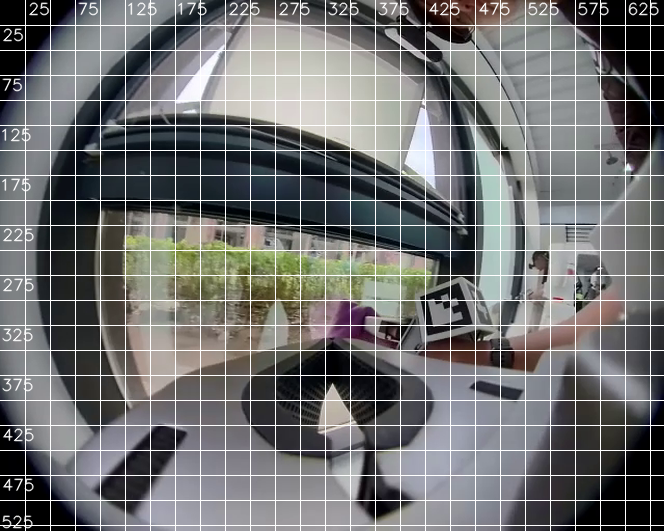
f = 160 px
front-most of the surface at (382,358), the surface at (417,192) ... The surface at (382,358).
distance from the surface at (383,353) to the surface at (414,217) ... 0.277 metres.
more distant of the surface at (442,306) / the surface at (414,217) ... The surface at (414,217).
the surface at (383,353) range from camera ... 0.083 metres.
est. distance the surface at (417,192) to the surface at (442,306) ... 0.210 metres.
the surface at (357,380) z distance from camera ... 0.077 metres.
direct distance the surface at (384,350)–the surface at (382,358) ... 0.013 metres.
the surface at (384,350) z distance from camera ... 0.087 metres.
